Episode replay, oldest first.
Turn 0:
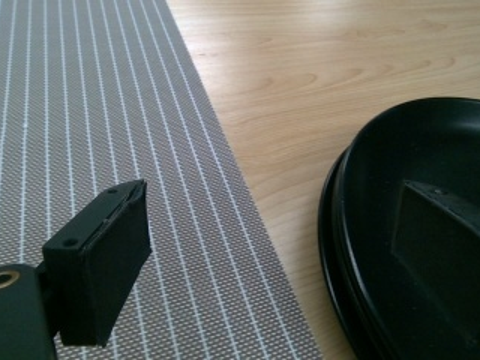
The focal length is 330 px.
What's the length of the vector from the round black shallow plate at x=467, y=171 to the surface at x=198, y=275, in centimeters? 18.5 cm
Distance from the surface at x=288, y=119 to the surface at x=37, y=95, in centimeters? 18.4 cm
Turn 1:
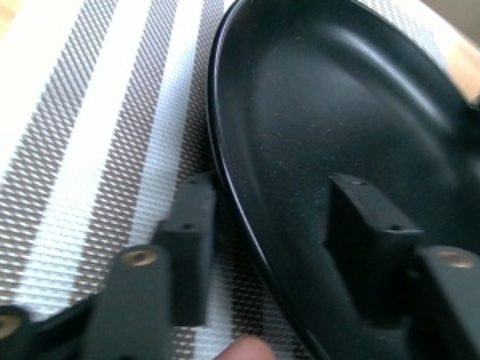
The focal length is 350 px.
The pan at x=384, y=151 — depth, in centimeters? 18.6 cm
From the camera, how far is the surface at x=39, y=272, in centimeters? 8.4 cm
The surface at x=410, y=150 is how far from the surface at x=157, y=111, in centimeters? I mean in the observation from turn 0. 17.5 cm
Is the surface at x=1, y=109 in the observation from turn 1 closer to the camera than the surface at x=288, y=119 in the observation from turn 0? yep
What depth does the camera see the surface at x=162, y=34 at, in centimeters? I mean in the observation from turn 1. 14.1 cm
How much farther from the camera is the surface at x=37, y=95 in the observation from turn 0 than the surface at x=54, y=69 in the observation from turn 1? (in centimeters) 12.4 cm
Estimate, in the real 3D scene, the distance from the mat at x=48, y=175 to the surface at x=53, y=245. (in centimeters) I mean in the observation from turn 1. 2.0 cm
